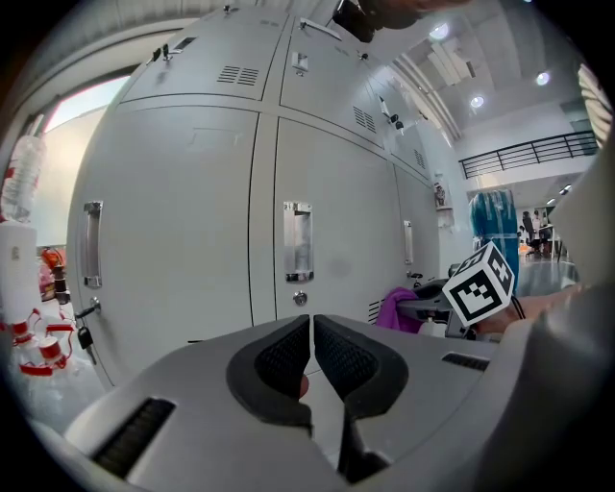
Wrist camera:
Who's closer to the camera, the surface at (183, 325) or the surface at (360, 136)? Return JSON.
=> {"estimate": "surface at (183, 325)"}
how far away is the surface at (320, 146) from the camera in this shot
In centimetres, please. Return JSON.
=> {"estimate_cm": 21.2}
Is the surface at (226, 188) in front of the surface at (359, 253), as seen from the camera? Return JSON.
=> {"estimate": true}
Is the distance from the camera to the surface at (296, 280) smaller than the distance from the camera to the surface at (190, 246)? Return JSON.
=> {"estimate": false}
